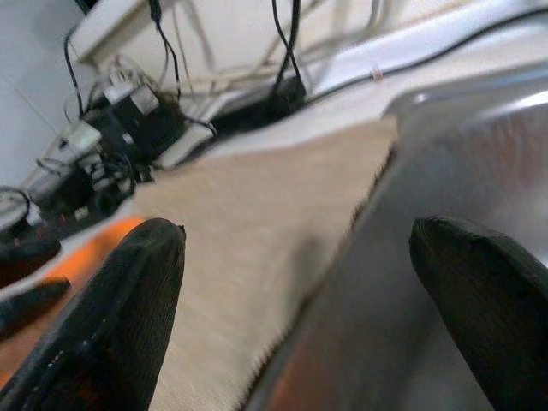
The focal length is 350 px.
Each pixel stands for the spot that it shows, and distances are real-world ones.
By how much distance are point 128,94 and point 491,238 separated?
1.925ft

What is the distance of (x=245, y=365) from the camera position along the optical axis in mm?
157

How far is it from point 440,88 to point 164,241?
0.898 feet

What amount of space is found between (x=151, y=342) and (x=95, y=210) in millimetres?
449

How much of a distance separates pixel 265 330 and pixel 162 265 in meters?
0.10

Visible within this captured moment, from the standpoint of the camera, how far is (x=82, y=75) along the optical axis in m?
0.69

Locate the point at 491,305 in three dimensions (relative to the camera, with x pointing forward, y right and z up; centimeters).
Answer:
(6.9, 4.4, -2.1)

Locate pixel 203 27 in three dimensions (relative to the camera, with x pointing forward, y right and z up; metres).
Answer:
(0.461, -0.093, 0.231)

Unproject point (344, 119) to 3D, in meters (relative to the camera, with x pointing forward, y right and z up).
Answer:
(0.335, 0.069, 0.079)

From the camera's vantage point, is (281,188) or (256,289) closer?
(256,289)

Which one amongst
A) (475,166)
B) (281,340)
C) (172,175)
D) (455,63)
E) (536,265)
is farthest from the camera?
(172,175)

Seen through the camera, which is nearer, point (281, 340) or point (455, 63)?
point (281, 340)

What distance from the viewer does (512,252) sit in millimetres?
69

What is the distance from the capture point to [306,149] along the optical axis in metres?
0.31

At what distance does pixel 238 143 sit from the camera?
43.5 cm

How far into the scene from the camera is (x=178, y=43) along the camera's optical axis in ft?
1.66

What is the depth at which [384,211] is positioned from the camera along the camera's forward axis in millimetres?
232

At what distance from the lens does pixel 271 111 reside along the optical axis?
1.372ft

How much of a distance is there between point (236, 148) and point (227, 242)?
0.20 meters

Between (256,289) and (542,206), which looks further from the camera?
(542,206)

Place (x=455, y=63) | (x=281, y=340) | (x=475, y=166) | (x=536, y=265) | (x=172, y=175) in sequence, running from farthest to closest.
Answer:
(x=172, y=175) → (x=455, y=63) → (x=475, y=166) → (x=281, y=340) → (x=536, y=265)

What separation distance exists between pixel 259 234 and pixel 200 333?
77 mm

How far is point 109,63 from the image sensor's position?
2.122 feet
